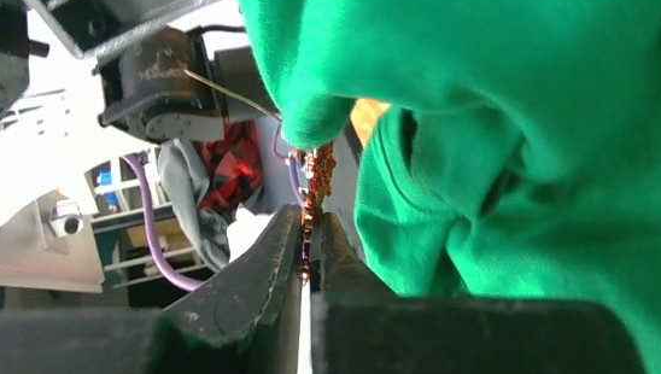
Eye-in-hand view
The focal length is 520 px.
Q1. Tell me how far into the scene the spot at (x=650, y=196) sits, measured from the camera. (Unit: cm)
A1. 11.0 centimeters.

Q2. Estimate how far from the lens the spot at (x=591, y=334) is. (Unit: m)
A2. 0.034 meters.

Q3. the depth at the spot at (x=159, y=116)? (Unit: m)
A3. 0.380 meters.

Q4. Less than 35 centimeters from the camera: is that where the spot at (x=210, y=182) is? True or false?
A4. False.

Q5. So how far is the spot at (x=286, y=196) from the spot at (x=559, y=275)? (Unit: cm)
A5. 55.2 centimeters.

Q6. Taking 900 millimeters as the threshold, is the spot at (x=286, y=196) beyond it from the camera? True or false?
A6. False.

